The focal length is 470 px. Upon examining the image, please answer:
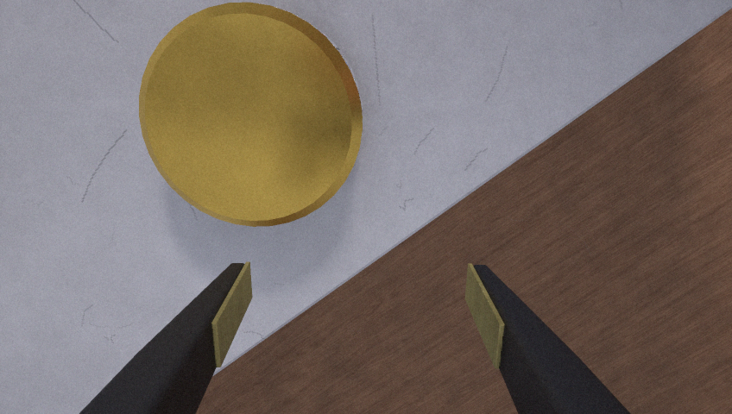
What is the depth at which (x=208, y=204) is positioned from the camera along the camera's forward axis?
0.18 metres

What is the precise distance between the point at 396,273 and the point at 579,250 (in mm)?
348

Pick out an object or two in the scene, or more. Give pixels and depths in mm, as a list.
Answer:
- can [250, 114]: 175 mm

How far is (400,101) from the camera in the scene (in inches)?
8.19

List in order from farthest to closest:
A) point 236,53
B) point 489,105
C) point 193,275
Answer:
1. point 193,275
2. point 489,105
3. point 236,53

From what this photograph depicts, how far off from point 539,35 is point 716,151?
83.4 centimetres

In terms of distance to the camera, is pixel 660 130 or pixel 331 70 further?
pixel 660 130

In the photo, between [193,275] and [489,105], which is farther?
[193,275]

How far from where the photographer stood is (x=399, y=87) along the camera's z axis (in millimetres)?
206

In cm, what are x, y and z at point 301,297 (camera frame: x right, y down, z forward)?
(-3.3, 4.6, 23.8)

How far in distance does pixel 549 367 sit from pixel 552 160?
2.673 ft

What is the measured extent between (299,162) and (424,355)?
851mm

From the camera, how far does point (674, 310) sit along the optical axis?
3.050 feet

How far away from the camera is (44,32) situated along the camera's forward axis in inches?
7.79

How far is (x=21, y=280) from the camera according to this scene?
0.765 feet

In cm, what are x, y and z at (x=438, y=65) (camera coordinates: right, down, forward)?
(3.2, -6.2, 20.4)

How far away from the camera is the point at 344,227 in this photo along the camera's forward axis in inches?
8.91

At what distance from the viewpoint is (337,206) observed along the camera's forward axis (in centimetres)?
22.3
